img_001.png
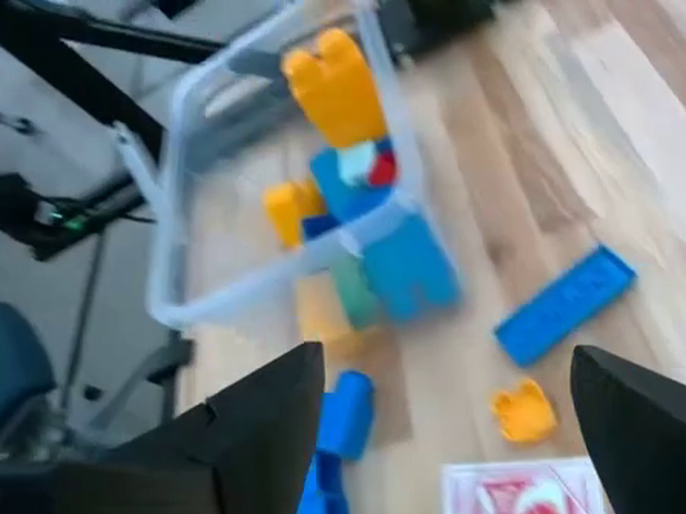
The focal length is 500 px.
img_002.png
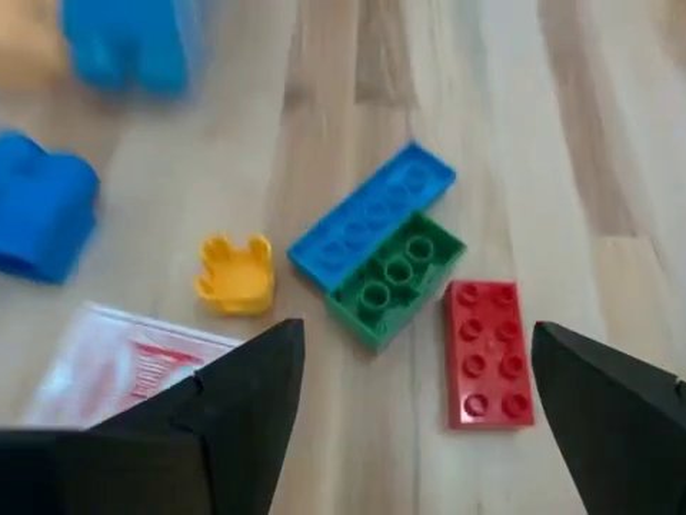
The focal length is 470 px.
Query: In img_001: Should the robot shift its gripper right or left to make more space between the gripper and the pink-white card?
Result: left
